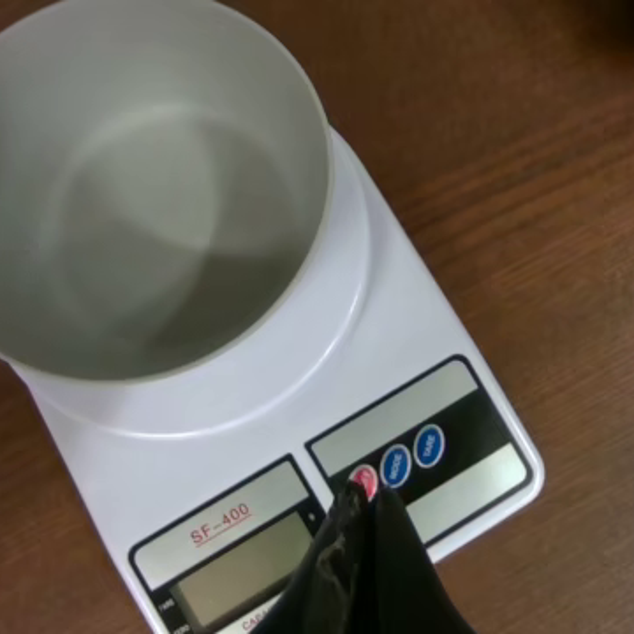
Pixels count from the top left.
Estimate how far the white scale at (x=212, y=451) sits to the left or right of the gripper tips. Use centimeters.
Left 6.0 cm

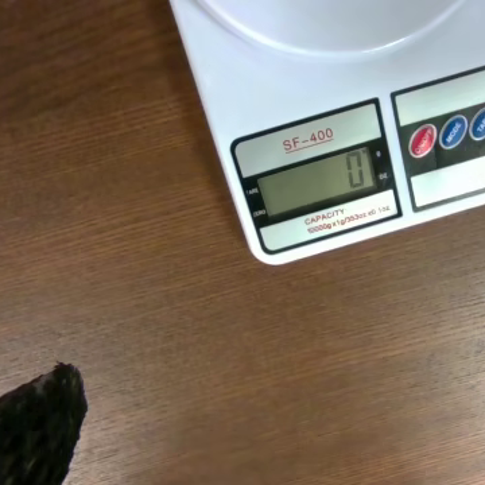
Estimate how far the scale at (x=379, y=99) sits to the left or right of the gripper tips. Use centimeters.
Right 3.6 cm

